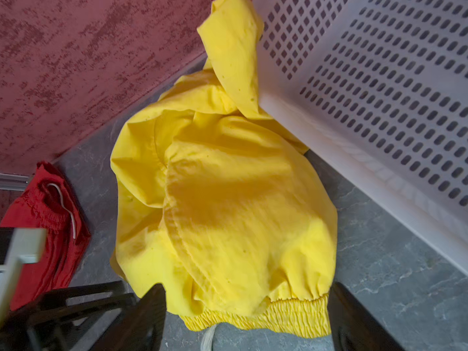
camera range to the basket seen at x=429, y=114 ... 0.229 m.
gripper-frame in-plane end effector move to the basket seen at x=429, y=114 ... Right: 0.194 m, then up: 0.033 m.
